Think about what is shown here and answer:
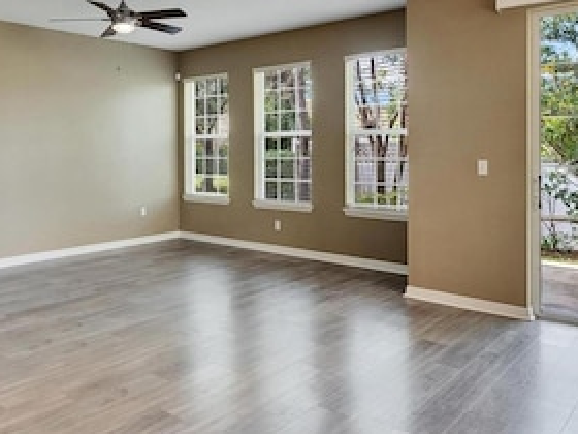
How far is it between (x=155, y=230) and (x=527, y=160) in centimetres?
499

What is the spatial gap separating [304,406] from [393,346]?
42.3 inches

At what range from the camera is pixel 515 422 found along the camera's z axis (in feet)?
9.50

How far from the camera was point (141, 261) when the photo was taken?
20.5 ft

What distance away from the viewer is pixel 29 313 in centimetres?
424

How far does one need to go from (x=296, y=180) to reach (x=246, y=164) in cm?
76

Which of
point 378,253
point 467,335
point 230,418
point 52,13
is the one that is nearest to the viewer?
point 230,418

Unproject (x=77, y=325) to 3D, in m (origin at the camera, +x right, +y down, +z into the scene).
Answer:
(-1.61, 0.80, 4.00)

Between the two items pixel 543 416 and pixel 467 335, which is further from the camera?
pixel 467 335

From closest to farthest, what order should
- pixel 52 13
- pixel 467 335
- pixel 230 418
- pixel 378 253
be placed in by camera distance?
pixel 230 418
pixel 467 335
pixel 52 13
pixel 378 253

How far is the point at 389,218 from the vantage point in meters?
5.95

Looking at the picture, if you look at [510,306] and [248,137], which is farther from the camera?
[248,137]

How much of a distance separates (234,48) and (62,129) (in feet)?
8.17

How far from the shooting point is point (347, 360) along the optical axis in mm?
3563

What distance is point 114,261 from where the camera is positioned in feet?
20.3

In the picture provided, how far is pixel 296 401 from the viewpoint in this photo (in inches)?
118

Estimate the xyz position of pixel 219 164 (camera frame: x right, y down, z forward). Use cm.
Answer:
(-103, -78, 753)

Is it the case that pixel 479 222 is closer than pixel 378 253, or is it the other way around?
pixel 479 222

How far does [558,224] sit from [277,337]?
229cm

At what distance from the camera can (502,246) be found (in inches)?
177

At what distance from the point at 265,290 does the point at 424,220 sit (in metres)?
1.57

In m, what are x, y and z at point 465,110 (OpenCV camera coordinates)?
(1.42, -0.90, 4.53)

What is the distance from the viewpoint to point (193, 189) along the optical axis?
7.80 m
